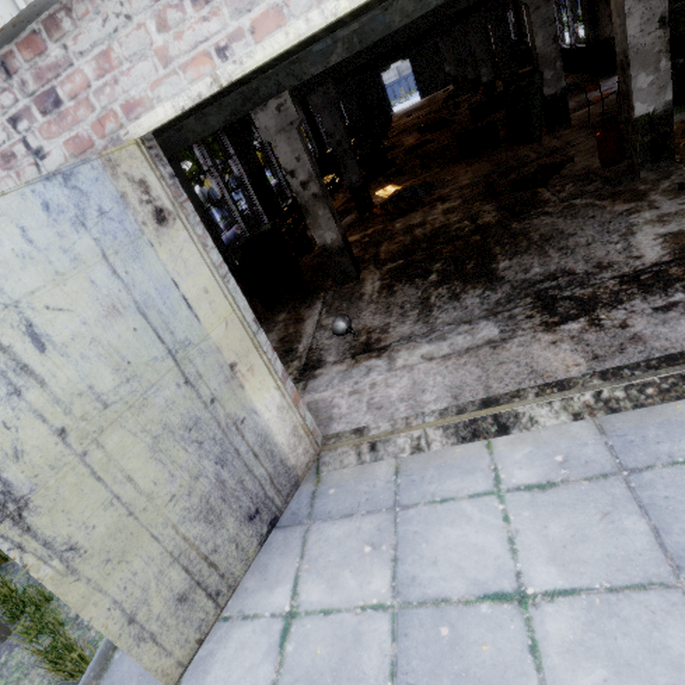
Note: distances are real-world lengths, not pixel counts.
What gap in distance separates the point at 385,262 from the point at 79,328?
800cm

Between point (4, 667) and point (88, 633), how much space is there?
1132 mm

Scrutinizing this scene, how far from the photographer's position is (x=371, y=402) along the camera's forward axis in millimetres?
6035

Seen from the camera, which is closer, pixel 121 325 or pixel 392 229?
pixel 121 325

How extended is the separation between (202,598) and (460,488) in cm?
264

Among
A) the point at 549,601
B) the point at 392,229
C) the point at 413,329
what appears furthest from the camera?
the point at 392,229

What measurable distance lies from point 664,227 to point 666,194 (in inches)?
50.8

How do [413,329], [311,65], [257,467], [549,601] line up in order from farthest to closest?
[311,65], [413,329], [257,467], [549,601]

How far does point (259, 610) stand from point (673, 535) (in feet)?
11.3

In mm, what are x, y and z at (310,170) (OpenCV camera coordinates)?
(-673, -3410, 9182)

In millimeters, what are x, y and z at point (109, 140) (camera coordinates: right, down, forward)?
(-2068, -1773, 3957)

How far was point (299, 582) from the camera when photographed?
4161 mm

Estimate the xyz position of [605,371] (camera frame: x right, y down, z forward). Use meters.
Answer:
(2.73, 0.33, 4.87)

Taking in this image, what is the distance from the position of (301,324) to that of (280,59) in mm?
5334

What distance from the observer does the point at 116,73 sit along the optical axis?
3.69 meters

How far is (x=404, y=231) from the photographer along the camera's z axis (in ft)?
39.1

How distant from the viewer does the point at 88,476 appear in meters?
3.19

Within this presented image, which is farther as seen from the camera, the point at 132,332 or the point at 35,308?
the point at 132,332

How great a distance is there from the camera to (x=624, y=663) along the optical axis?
2794 millimetres

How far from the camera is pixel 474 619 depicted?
10.9 feet

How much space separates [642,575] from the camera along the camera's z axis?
10.5 ft

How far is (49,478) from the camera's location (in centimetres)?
297
